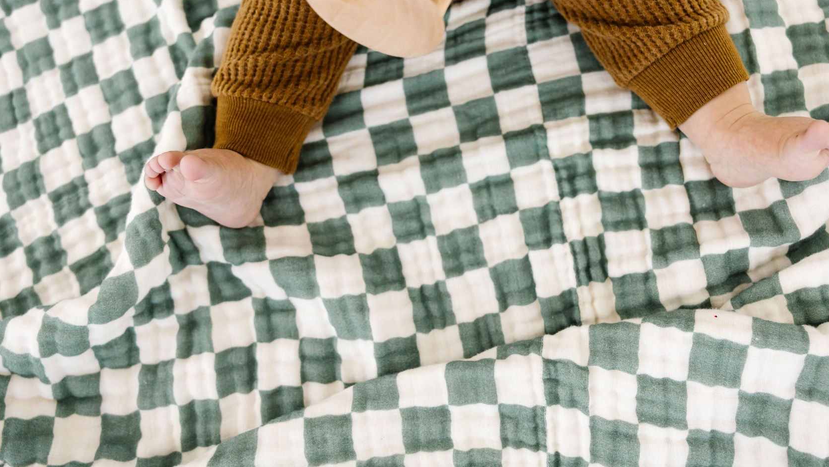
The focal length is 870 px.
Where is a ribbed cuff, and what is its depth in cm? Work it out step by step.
Position in the image: (690, 76)
Edge pixels: (645, 101), (736, 48)
Span in pixels = sqrt((736 - 645)^2 + (101 - 48)^2) = 105 px
Real span ≈ 6.4 cm
Depth = focal length * real span / span in pixels = 870 * 6.4 / 105 = 53.0 cm
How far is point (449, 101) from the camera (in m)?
0.600
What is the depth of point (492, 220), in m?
0.570
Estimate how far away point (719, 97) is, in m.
0.530
